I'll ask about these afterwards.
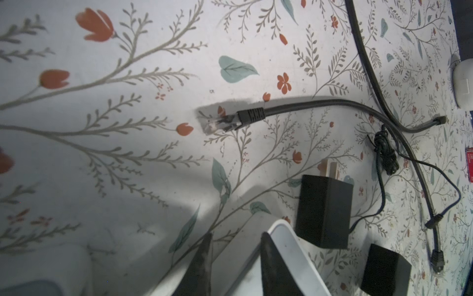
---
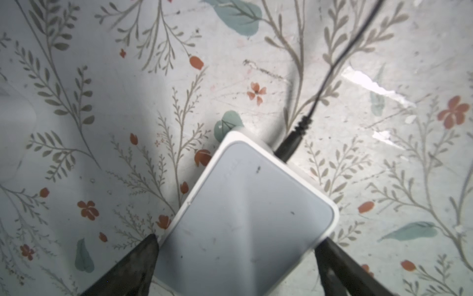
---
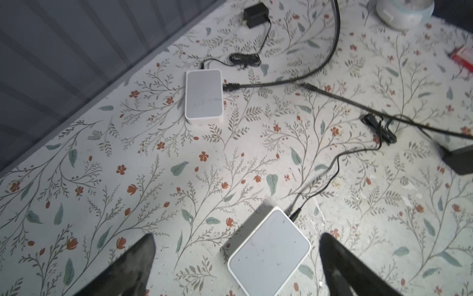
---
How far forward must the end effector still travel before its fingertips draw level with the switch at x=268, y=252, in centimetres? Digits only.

8.2

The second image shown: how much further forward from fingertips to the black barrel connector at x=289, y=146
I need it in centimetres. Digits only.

2.5

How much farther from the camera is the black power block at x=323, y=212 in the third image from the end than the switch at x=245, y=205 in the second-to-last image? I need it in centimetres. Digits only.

3.9

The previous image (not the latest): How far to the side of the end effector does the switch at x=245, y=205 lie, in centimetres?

0.6 right

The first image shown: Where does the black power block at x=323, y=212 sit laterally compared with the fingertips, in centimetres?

6.6 right

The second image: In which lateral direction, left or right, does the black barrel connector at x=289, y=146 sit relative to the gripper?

right

